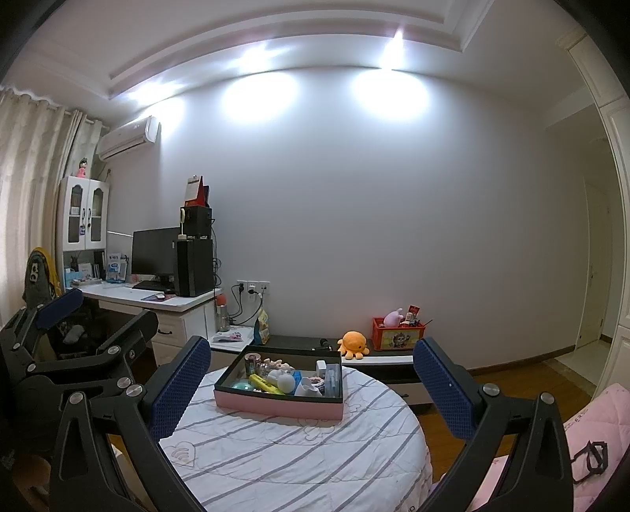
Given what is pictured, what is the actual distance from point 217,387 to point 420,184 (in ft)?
5.544

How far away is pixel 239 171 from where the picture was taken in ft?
5.362

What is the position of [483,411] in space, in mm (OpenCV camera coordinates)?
(65, 53, 62)

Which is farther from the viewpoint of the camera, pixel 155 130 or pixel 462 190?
pixel 155 130

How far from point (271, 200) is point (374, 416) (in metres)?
1.492

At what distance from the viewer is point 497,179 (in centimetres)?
144.2

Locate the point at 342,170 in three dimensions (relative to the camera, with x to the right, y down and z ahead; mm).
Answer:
(221, -685, 1568)

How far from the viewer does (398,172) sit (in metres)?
1.532

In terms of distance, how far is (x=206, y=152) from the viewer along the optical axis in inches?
64.86

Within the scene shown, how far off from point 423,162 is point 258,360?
166.3 cm

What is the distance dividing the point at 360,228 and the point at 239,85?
1.606 meters

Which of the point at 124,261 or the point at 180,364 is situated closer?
the point at 180,364

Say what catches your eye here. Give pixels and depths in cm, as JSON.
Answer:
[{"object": "table", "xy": [299, 453], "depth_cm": 33.6}]

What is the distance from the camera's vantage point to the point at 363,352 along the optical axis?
1.383 metres

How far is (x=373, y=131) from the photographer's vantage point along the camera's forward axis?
4.972 feet

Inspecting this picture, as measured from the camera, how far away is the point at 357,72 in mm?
1470

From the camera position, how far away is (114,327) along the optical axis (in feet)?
6.273

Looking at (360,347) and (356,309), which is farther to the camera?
(356,309)
